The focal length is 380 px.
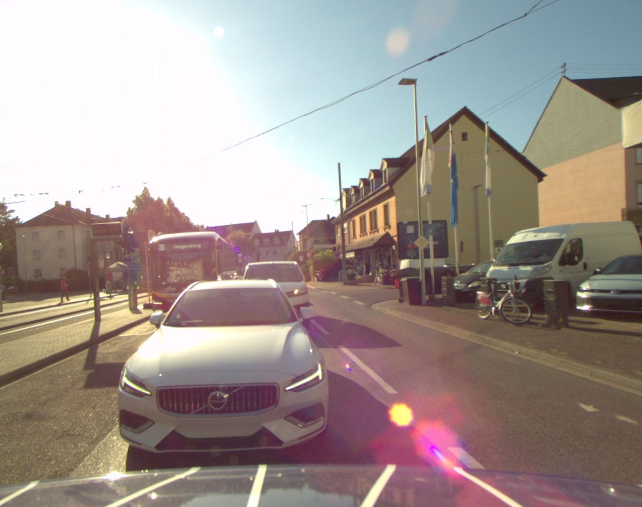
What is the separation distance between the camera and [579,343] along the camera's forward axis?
26.1 ft

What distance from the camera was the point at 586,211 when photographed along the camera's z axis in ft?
121

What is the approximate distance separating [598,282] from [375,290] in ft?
52.0

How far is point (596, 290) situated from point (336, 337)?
6106 mm

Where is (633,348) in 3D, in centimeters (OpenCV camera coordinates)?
(531, 168, 748)

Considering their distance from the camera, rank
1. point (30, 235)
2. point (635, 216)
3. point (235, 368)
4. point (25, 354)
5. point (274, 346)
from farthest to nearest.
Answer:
point (30, 235) → point (635, 216) → point (25, 354) → point (274, 346) → point (235, 368)

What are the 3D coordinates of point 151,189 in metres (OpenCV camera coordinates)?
(-26.25, -9.75, 55.53)

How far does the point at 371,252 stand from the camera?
36571 mm

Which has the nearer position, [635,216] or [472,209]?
[472,209]

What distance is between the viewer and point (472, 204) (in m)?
31.4

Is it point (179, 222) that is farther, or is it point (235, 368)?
point (179, 222)

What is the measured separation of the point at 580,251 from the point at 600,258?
724 mm

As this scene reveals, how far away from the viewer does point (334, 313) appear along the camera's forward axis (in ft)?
47.7

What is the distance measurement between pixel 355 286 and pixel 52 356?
25147mm

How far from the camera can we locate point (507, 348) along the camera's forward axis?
7801 mm

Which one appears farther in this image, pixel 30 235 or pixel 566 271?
pixel 30 235

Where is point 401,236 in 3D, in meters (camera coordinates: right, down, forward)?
(5.73, -1.19, 30.21)

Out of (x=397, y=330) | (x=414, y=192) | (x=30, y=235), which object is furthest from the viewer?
(x=30, y=235)

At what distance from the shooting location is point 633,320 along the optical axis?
10.2 meters

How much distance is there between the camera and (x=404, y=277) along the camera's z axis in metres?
16.5

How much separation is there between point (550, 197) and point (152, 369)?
147 feet

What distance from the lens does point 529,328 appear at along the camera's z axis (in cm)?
950

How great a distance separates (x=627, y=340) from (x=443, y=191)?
2387cm
